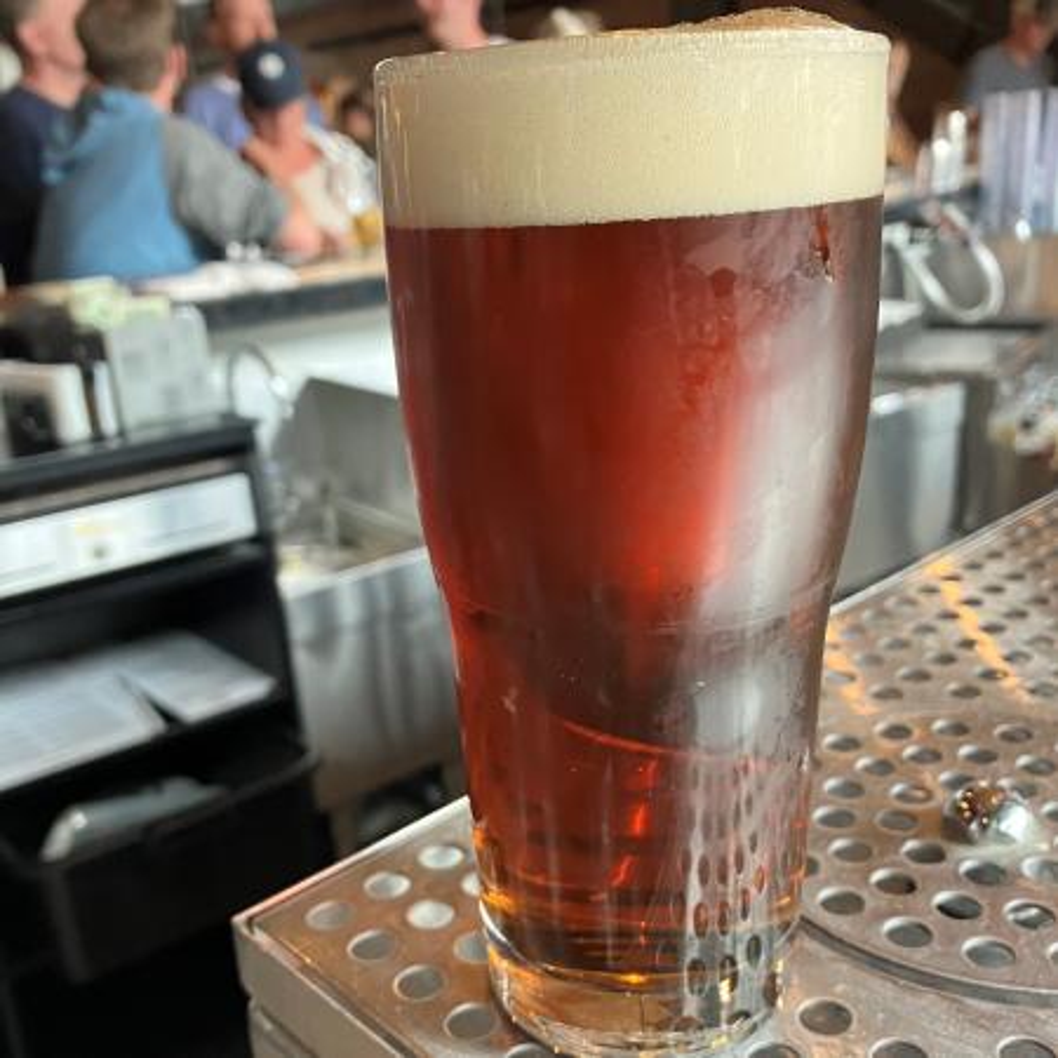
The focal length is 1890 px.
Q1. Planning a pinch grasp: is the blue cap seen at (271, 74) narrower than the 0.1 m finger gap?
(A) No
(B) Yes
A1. (A)

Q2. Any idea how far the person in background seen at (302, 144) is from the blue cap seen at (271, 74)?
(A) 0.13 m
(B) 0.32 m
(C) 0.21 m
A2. (C)

